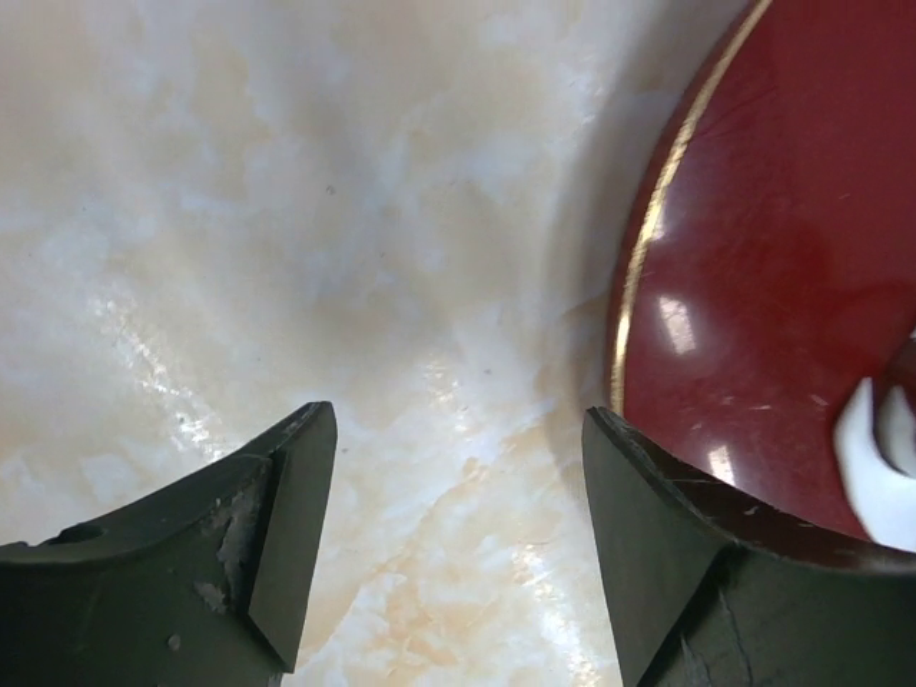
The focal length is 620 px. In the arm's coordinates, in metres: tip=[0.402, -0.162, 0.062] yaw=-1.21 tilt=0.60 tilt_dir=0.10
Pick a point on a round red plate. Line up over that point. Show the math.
Round red plate: at (846, 186)
Spot straight below the gripper: (428, 365)
Offset right in the image ≈ 0.132 m
Offset up in the image ≈ 0.054 m
Image right, in the arm's axes = (cos(yaw), sin(yaw)) = (cos(-1.21), sin(-1.21)) = (0.353, -0.936)
Image up, in the arm's axes = (-sin(yaw), cos(yaw)) = (0.936, 0.353)
Move = offset right · image right + offset up · image up = 0.132 · (0.353, -0.936) + 0.054 · (0.936, 0.353) = (0.097, -0.104) m
Target = tip + move = (0.402, -0.162) + (0.097, -0.104) = (0.499, -0.266) m
Distance to move = √(0.097² + (-0.104)²) = 0.142 m
Lined up before moving (within 0.02 m)? 0.142 ≥ 0.02, so no
